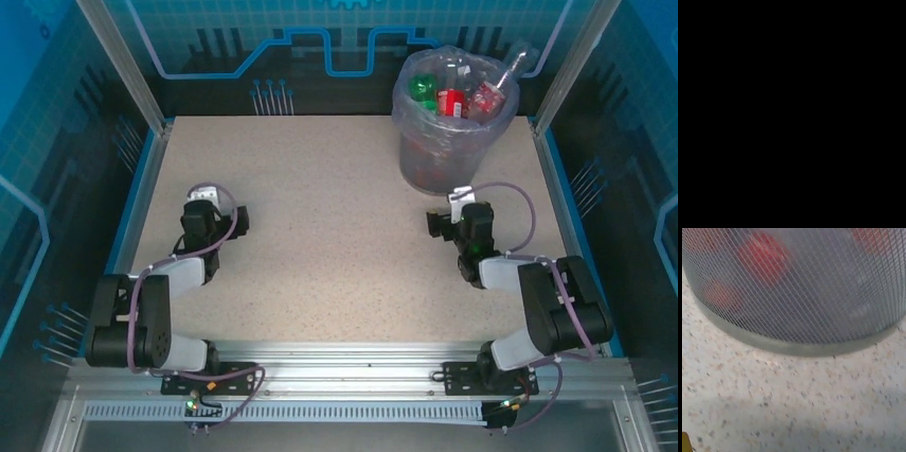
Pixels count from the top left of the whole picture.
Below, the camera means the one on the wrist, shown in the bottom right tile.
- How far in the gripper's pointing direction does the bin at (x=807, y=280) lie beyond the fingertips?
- The bin at (x=807, y=280) is 7.6 centimetres ahead.
